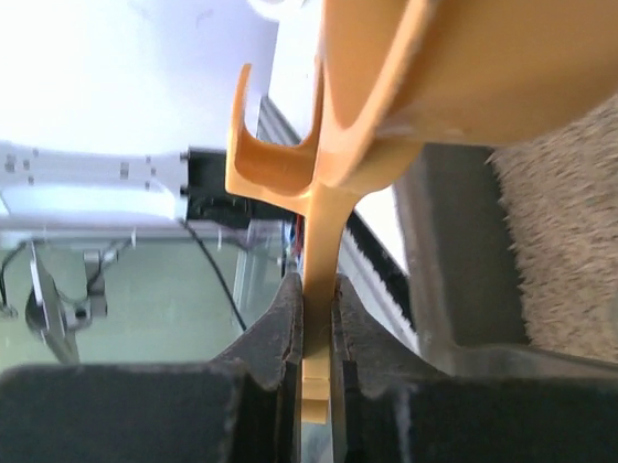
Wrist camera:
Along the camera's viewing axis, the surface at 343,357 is 9 cm out.
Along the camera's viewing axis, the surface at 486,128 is 7 cm out.
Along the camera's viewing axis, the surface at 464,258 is 20 cm out.
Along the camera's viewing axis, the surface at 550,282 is 18 cm out.
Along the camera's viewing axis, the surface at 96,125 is 76 cm out.
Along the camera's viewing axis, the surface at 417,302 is 20 cm out.
